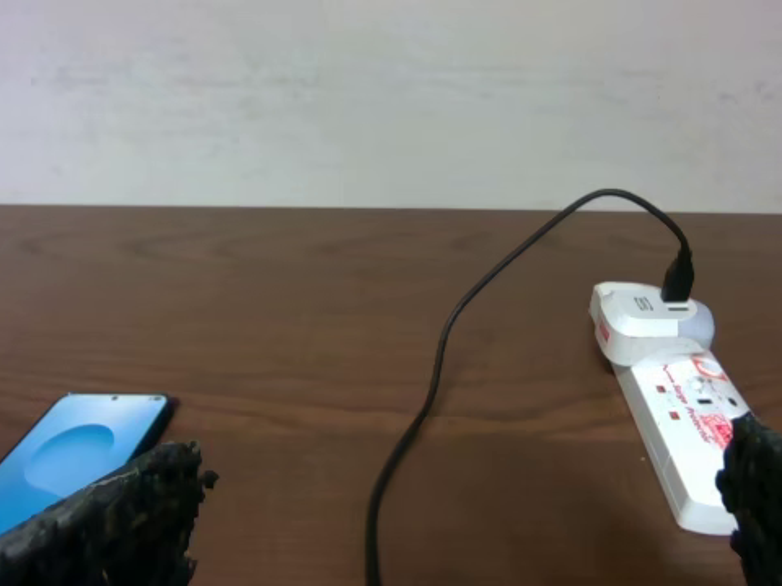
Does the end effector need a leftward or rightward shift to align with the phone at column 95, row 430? Left
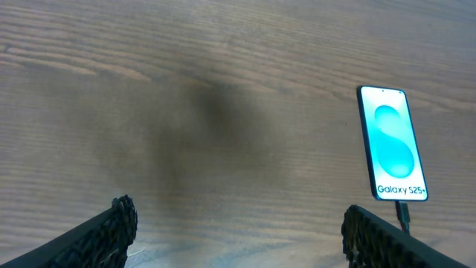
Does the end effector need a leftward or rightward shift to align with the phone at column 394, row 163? Right
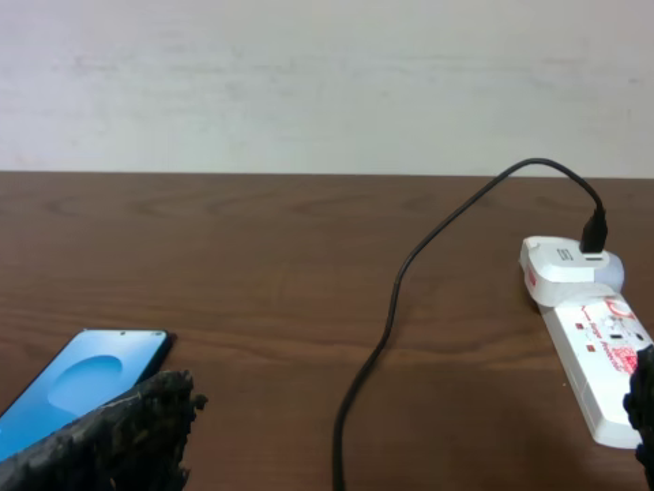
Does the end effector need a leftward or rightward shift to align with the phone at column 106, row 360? Left
